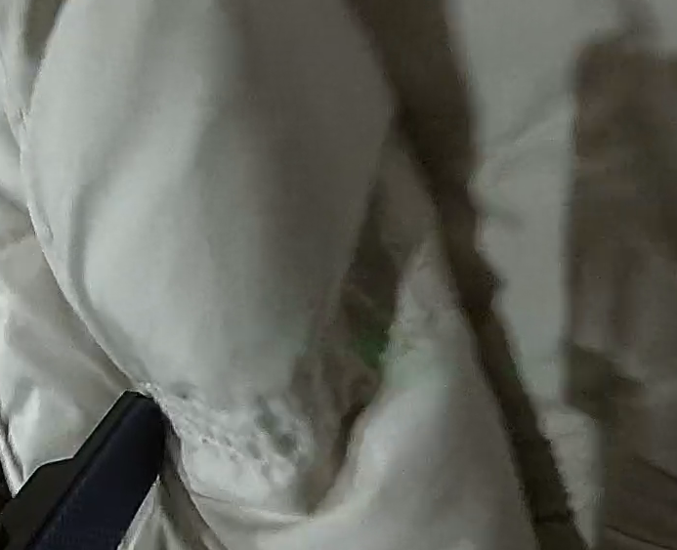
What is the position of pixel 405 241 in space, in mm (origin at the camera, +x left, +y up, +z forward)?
(-9, 4, 80)

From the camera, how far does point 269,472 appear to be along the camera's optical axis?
0.266 ft

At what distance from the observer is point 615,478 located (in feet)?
0.234

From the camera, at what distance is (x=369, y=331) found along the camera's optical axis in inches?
3.13

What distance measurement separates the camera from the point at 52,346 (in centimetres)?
12.1

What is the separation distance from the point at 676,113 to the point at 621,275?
0.025 meters

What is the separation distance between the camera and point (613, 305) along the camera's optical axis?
7.2 centimetres

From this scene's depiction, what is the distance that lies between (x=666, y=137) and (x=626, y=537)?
56 mm

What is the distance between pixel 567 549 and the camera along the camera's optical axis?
0.239 feet

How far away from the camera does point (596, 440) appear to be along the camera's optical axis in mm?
73

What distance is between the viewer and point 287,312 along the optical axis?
0.250 ft

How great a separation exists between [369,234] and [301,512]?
0.040m

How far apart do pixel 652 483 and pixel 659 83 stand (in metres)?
0.056

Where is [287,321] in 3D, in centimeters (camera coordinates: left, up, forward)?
(0.7, -0.6, 7.6)

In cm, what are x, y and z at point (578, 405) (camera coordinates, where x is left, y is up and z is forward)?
(-3.1, -1.8, 7.4)

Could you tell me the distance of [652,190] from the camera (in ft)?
0.238

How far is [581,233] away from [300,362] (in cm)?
4.0
